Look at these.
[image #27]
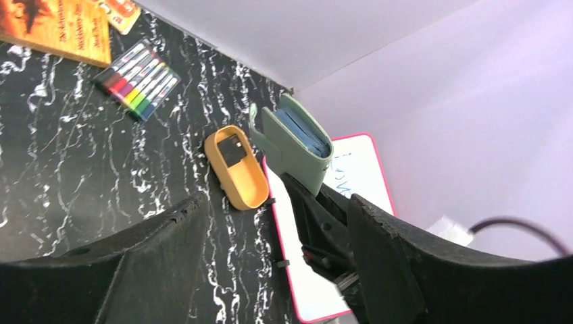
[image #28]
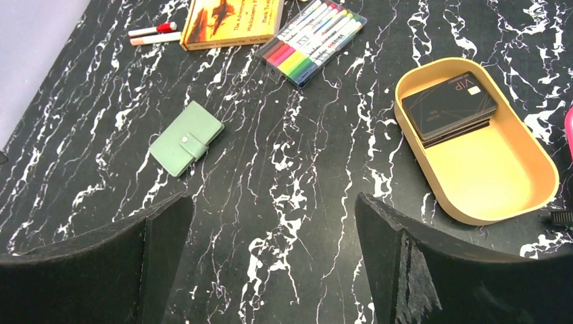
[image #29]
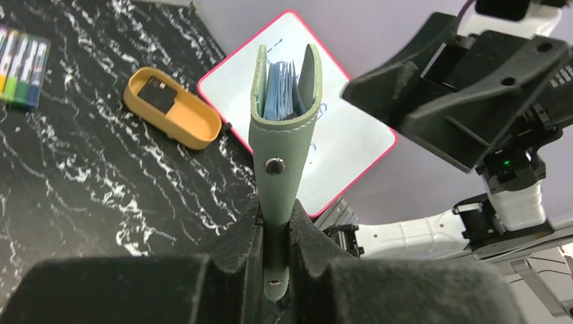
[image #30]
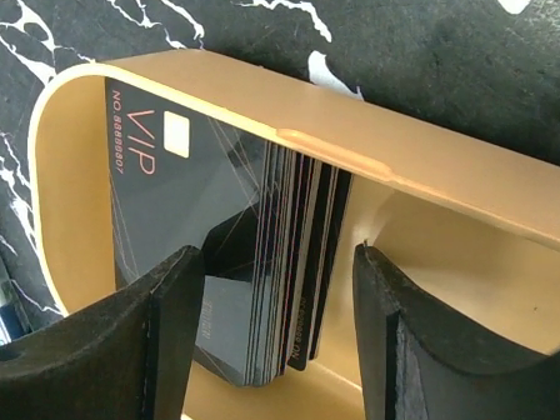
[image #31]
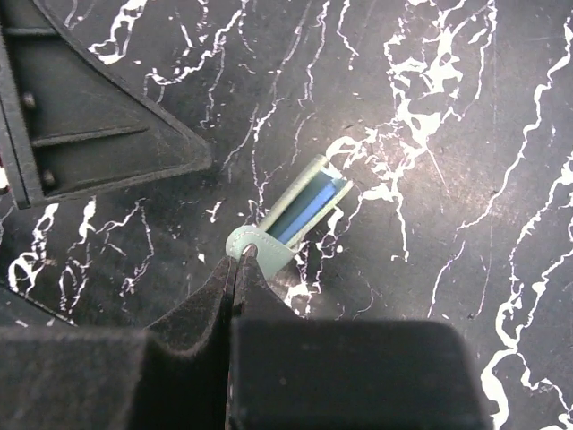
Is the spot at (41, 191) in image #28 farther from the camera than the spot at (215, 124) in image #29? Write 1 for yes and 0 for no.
0
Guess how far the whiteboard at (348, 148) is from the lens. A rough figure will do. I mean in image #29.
70 cm
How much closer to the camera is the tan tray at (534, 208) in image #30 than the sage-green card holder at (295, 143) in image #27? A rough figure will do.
16 cm
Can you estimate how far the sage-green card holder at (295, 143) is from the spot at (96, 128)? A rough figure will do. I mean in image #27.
38 cm
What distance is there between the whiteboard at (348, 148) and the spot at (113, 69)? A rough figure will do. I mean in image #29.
53 cm
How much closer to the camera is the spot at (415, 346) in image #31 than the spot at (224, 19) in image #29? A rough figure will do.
85 cm
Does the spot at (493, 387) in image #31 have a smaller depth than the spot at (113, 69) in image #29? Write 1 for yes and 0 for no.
1
